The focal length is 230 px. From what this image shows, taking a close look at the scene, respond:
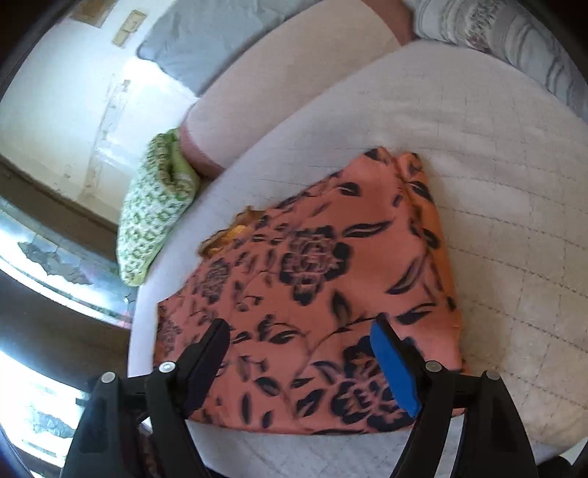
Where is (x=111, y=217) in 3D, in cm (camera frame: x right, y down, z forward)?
(-114.1, -23.2, 101.1)

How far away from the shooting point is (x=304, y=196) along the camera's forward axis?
0.254 meters

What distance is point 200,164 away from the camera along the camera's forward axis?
2.011ft

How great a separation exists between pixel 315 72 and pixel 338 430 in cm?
61.3

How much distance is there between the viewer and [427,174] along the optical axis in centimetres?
17.6

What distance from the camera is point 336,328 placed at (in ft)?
0.495

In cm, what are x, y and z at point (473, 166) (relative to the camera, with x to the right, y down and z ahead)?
(15.5, -8.0, 14.5)

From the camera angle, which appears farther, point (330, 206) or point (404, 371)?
point (330, 206)

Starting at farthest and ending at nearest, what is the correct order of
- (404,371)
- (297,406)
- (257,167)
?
1. (257,167)
2. (297,406)
3. (404,371)

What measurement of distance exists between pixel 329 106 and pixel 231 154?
0.335 metres

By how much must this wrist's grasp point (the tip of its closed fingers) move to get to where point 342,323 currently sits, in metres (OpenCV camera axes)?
(0.029, 0.010, 0.021)

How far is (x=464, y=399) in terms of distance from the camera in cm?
5.4

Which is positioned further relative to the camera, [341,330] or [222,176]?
[222,176]

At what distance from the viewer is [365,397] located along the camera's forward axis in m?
0.118

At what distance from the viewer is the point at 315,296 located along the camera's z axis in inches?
6.99

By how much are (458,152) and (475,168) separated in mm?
28

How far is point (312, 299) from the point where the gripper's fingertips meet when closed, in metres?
0.049

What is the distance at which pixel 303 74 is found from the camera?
407mm

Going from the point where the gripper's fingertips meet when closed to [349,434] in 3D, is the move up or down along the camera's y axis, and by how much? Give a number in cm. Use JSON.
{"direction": "down", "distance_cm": 8.3}

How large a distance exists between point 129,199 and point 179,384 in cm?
82.0

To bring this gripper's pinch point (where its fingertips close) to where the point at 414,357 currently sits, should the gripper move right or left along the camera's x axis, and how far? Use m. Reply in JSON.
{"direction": "right", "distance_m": 0.045}

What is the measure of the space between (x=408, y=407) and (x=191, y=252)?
0.492 m

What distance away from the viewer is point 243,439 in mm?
181

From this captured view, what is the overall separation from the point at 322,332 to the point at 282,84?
1.790 feet

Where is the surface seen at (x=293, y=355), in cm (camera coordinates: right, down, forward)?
(-0.4, 7.7, 16.2)

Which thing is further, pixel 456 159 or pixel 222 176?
pixel 222 176

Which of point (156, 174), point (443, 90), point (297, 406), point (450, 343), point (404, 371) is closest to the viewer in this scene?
point (404, 371)
